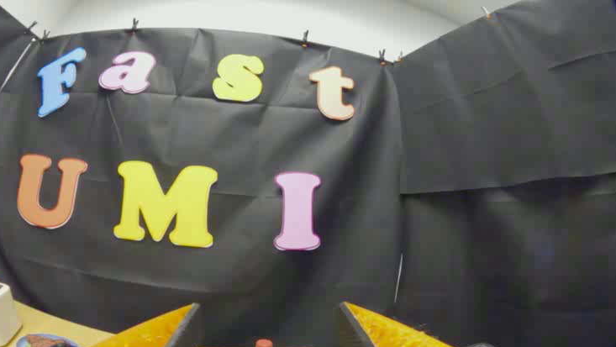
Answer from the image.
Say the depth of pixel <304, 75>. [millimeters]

1091

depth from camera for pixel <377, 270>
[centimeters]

93.9

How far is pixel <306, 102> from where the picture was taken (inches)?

41.3

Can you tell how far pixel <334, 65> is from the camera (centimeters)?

114.1

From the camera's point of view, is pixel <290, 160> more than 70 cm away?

yes

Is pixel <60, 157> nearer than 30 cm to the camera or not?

no

